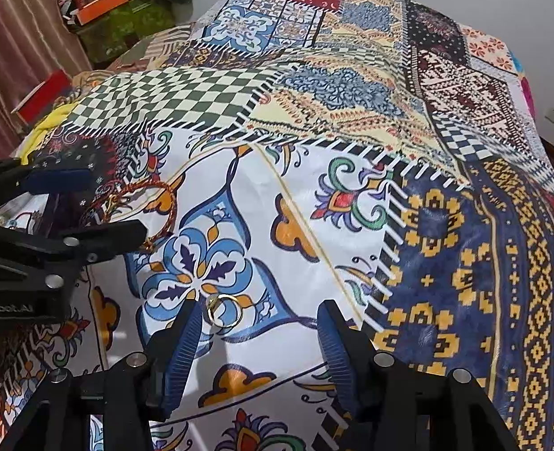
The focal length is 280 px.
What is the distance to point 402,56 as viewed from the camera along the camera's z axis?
397 mm

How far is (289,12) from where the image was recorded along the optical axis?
1.497 feet

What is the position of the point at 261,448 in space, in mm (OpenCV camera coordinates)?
(-5, 99, 94)

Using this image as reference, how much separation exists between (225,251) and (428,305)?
11.7 centimetres

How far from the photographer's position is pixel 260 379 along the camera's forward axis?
0.407 ft

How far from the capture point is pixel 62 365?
12.2cm

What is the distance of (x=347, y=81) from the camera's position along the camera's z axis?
0.861 feet

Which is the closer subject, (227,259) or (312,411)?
(312,411)

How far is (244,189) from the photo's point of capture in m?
0.17

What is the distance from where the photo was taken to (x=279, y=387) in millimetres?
118

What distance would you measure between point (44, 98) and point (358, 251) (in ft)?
4.26

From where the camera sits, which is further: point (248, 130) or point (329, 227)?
point (248, 130)

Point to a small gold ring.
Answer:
(224, 311)

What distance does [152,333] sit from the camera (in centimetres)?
13.9

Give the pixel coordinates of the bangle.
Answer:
(169, 211)

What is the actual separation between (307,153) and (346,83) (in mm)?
143

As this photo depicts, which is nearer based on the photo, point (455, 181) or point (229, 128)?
point (455, 181)

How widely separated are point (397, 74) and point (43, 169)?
0.45 m

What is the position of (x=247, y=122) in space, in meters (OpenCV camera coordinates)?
(-0.021, -0.076, 0.192)
